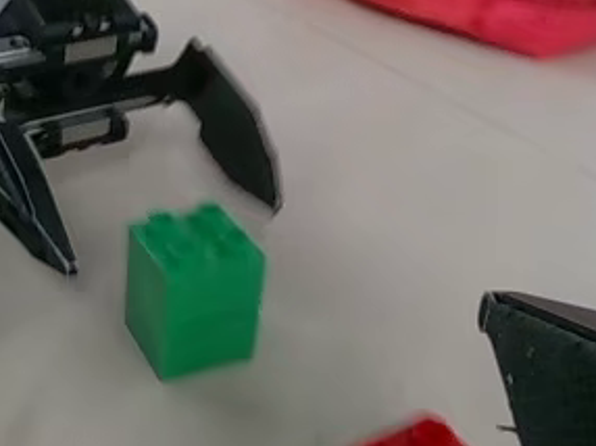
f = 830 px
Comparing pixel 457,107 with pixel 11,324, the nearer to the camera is pixel 11,324.
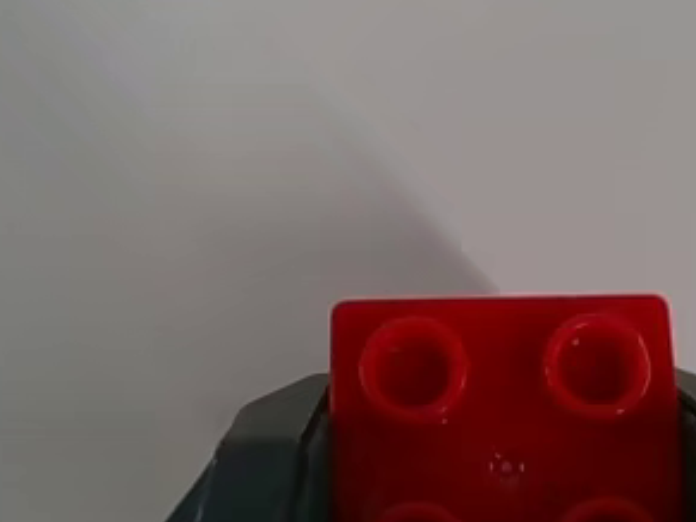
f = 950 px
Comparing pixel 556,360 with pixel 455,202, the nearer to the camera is pixel 556,360.
